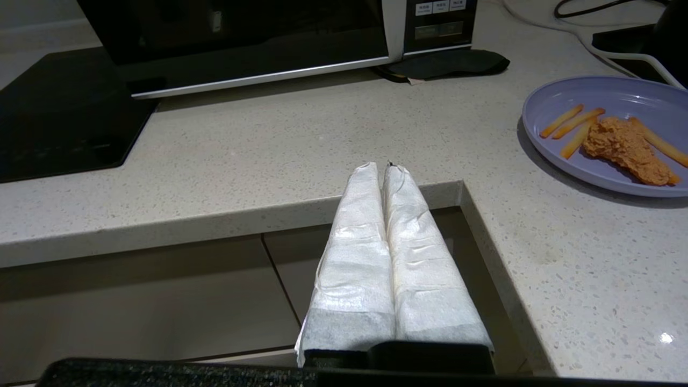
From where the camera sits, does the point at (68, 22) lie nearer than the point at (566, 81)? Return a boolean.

False

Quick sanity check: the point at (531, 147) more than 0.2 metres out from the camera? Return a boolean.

True

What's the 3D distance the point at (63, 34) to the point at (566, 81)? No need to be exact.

Approx. 0.94 metres.

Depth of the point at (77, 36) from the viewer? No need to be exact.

Approx. 0.73 metres.

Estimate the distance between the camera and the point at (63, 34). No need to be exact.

Approx. 0.73 metres.

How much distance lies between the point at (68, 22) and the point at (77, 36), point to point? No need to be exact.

Approx. 0.03 metres.

